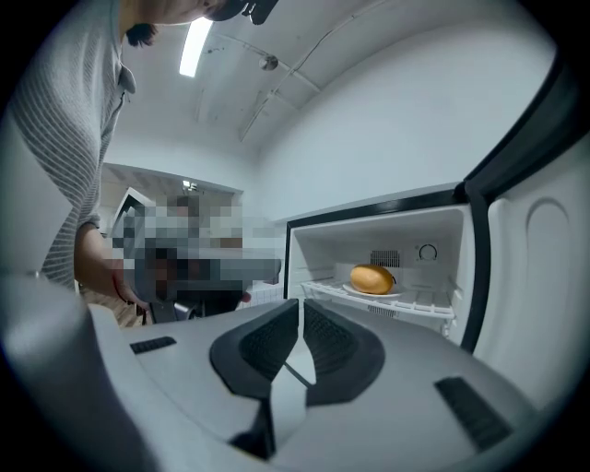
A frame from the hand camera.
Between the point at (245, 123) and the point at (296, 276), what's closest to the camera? the point at (296, 276)
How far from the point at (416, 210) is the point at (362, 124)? about 1.19 m
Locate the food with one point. (372, 277)
